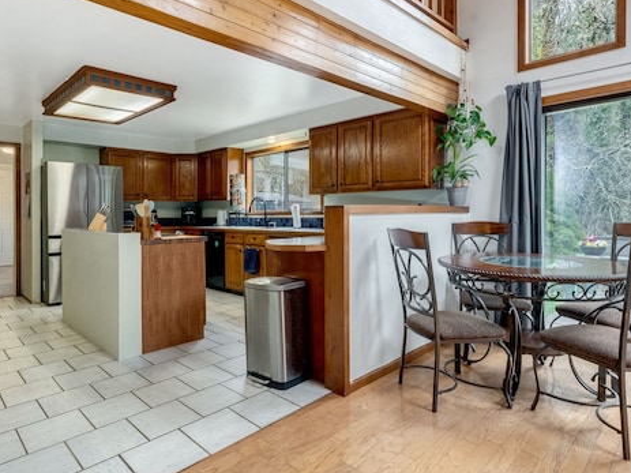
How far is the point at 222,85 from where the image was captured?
12.6ft

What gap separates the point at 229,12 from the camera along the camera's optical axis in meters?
1.94

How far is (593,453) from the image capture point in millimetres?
2016

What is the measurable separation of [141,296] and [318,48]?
2216mm

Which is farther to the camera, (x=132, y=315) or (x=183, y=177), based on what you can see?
(x=183, y=177)

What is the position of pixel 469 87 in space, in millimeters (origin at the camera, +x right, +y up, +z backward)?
(1392, 1367, -3827)

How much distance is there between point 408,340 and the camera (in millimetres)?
3141

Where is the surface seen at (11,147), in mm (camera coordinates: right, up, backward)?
(-4137, 1204, -5150)

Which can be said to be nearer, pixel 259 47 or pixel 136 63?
pixel 259 47

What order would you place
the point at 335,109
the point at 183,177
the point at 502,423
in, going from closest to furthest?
the point at 502,423 → the point at 335,109 → the point at 183,177

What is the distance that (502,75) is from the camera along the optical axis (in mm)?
3669

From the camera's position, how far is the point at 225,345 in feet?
11.1

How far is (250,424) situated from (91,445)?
30.2 inches

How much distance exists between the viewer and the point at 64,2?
7.15ft

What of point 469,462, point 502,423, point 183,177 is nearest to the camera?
point 469,462

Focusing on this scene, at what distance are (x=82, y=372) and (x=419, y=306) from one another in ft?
7.66

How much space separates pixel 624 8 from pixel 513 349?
2.62m

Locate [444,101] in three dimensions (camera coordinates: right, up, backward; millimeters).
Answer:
(1141, 1214, -3725)

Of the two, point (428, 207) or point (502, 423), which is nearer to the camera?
point (502, 423)

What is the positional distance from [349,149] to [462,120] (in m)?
1.30

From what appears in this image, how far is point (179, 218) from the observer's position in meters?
6.93

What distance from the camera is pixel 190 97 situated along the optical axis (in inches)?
165

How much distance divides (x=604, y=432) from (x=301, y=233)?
313cm
